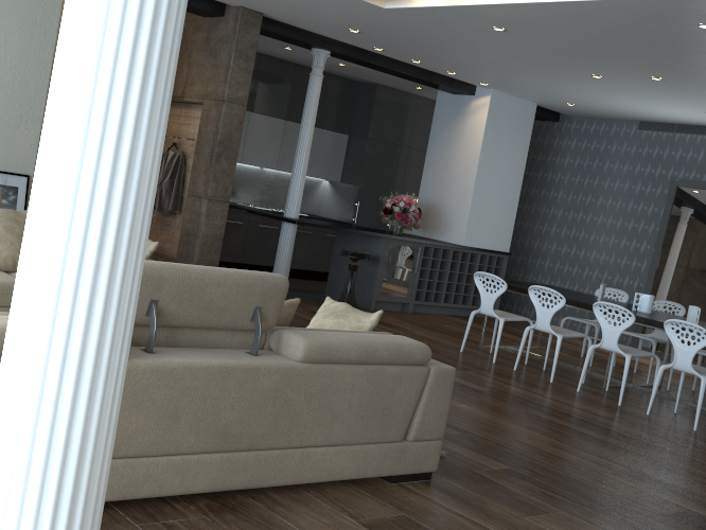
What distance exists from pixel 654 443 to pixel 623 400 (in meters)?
1.60

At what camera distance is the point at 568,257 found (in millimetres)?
13059

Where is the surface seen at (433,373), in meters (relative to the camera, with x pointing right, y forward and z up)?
(0.39, 4.62, -0.53)

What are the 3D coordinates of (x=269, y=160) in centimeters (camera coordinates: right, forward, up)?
(-116, 1323, 147)

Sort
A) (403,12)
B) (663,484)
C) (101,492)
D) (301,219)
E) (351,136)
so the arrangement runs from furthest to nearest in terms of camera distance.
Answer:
1. (351,136)
2. (301,219)
3. (403,12)
4. (663,484)
5. (101,492)

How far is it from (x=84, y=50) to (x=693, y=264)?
1117 cm

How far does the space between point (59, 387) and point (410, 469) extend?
11.4 feet

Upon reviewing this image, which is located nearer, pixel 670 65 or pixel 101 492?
pixel 101 492

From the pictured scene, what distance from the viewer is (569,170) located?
1317 cm

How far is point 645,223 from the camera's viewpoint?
1218cm

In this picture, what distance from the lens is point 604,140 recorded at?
502 inches

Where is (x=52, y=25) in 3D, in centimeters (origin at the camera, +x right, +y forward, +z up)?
(-263, 832, 210)

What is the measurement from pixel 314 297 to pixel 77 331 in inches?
406

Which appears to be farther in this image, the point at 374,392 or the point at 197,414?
the point at 374,392

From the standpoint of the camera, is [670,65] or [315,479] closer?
[315,479]

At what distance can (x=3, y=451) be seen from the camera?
53.1 inches

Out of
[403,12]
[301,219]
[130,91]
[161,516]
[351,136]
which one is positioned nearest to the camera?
[130,91]

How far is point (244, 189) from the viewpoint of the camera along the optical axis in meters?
13.5

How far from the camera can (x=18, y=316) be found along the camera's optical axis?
1350mm

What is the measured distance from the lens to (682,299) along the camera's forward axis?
1152cm

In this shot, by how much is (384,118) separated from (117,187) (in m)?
12.7

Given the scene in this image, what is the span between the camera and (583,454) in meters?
5.90

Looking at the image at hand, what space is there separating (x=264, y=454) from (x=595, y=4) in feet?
14.0
